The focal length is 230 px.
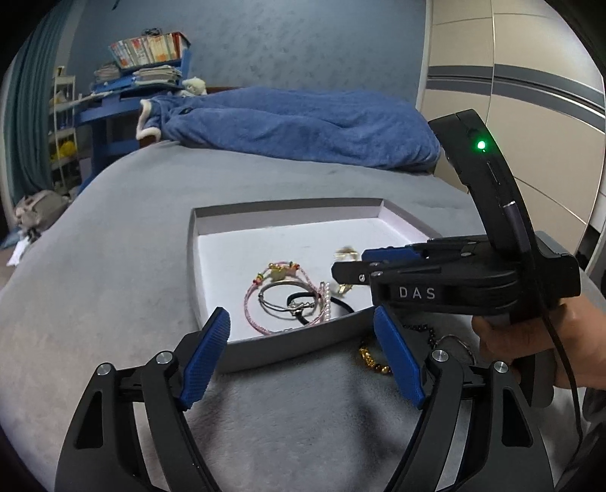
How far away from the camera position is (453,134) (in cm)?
9.0

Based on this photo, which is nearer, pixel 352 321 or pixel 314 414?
pixel 314 414

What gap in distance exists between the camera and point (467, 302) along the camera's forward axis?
8.8cm

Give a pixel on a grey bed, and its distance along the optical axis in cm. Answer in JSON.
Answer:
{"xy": [114, 265], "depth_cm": 19.0}

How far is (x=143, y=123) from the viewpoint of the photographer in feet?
2.214

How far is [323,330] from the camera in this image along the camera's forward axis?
0.455ft

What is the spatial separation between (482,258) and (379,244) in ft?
0.691

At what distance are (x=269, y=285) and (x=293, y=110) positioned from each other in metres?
1.040

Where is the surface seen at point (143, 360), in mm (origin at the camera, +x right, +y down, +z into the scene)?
(-111, 76, 120)

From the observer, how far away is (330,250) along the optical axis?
274 millimetres

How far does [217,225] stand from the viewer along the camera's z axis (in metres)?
0.270

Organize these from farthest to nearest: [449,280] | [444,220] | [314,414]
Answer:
1. [444,220]
2. [314,414]
3. [449,280]

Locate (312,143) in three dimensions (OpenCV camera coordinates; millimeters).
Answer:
(38, -444, 901)

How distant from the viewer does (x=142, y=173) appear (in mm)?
444

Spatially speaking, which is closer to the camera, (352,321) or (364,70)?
(352,321)

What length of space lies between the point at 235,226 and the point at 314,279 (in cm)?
12.5

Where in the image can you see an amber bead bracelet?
(371, 361)

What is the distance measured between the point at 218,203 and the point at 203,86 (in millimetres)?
1428

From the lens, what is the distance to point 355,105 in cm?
100.8

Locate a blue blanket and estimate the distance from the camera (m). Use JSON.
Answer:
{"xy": [303, 125], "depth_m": 0.879}
